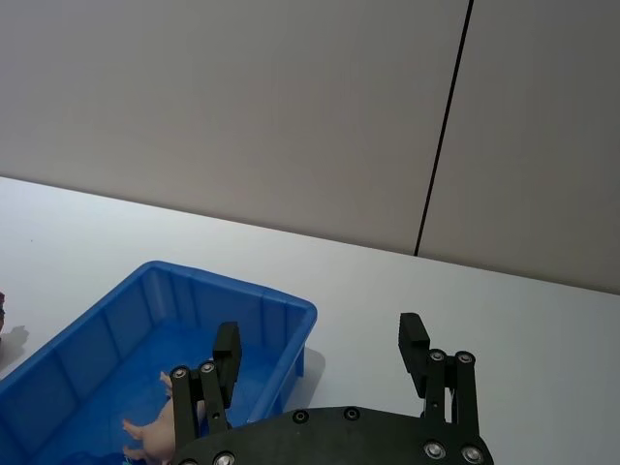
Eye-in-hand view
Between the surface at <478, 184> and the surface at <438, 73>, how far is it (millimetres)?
139 millimetres
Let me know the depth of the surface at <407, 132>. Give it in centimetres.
44.6 centimetres
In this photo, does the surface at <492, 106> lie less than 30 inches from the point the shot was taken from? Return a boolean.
true
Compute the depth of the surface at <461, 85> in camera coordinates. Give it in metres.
0.406 metres
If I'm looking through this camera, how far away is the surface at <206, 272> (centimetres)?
35.7 centimetres
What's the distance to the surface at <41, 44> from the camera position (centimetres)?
51.3 centimetres
